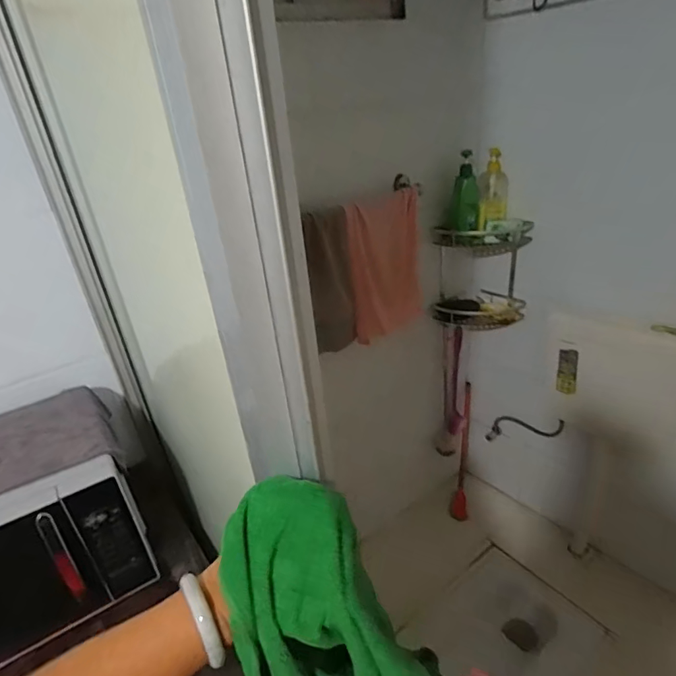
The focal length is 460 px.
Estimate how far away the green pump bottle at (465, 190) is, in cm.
134.8
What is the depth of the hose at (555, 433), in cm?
169.8
